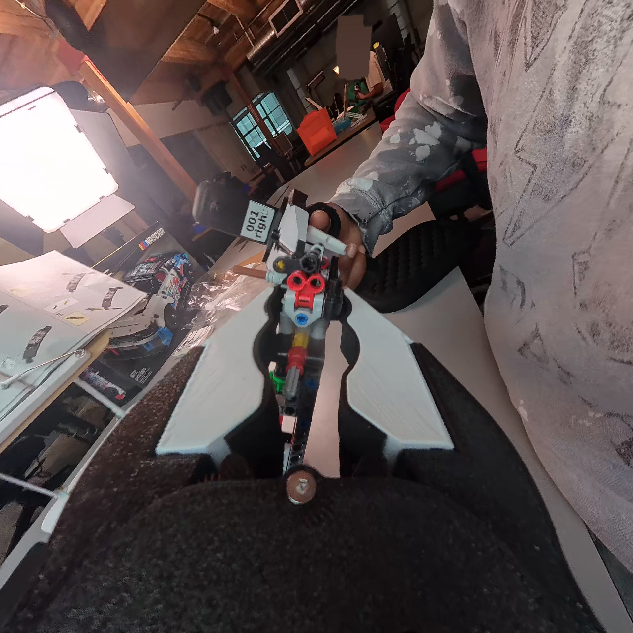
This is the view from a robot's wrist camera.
point 421,423 depth estimate (cm): 6.8
estimated depth of point 31,534 (cm): 44.1
camera range to point 294,443 (cm): 11.9
